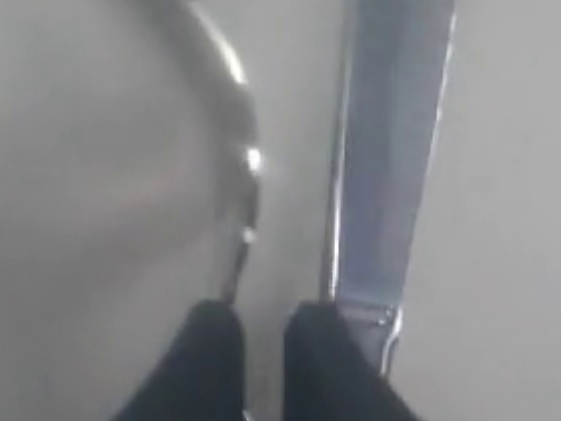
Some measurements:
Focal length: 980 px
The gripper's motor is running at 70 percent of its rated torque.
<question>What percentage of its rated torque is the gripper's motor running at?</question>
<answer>It is running at 70 percent of its rated torque.</answer>
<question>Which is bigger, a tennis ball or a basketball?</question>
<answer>A basketball is bigger than a tennis ball.</answer>
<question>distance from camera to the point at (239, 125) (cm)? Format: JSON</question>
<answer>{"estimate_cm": 15.4}</answer>
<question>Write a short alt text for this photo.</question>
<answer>A blurry close-up of a gripper's dark fingers near shiny objects on a pale surface.</answer>
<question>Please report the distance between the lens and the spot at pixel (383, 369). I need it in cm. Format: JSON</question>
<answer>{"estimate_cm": 15.8}</answer>
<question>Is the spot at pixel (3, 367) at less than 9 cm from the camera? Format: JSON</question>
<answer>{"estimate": false}</answer>
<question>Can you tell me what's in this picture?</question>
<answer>Two dark gripper fingers reach in from the bottom, with a shiny curved edge on the left and a long blue-grey strip with bright edges on the right, all against a pale grey background.</answer>
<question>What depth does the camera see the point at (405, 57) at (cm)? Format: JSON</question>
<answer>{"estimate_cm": 16.0}</answer>
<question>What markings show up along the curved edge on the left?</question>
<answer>It has bright white spots where light is reflecting off it.</answer>
